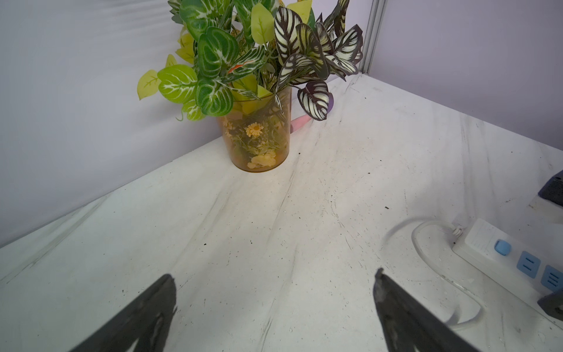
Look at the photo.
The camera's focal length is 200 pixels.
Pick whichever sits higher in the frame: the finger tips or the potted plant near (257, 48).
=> the potted plant near (257, 48)
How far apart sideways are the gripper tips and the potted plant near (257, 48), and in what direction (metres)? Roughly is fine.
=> 0.02 m left
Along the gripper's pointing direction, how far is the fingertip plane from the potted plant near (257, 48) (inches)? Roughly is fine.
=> 8 in
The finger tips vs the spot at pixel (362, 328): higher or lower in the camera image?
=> higher
